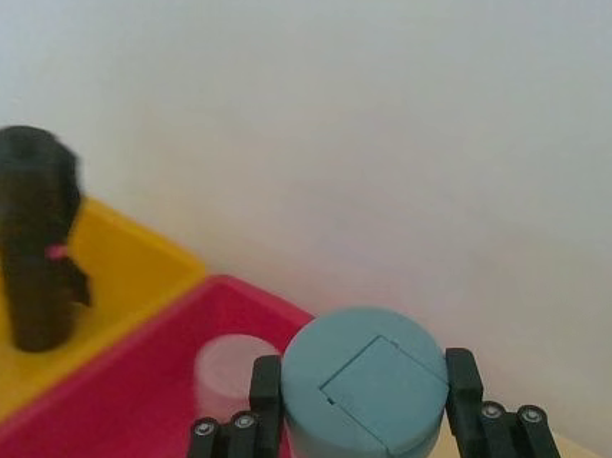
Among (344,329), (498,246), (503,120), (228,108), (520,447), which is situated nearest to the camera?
(520,447)

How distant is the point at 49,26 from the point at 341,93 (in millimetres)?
285

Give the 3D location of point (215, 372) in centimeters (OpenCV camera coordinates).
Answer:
(-5.0, 8.1, 31.6)

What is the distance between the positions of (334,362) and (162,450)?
240mm

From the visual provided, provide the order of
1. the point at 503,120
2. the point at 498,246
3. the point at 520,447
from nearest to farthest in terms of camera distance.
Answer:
1. the point at 520,447
2. the point at 503,120
3. the point at 498,246

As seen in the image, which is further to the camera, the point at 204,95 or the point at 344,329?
the point at 204,95

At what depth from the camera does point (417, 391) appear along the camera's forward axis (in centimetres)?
15.6

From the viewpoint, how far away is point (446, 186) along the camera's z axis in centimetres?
37.1

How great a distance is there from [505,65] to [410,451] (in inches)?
9.71

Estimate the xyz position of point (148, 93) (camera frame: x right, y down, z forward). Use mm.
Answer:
(-128, -110, 474)

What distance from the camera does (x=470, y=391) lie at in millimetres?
153

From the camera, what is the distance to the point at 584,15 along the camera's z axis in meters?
0.288

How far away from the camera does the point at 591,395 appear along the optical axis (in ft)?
1.221

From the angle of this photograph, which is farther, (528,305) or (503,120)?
(528,305)

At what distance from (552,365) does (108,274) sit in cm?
34.1

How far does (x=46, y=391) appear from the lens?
30.4cm

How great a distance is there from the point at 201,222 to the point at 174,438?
194mm

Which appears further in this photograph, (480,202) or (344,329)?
(480,202)

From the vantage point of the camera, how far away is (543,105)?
1.039ft

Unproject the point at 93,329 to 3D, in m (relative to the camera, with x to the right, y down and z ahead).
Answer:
(-0.159, 0.076, 0.431)

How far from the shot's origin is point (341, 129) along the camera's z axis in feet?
1.302

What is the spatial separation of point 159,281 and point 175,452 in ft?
0.417

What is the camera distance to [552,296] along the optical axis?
36.0 cm
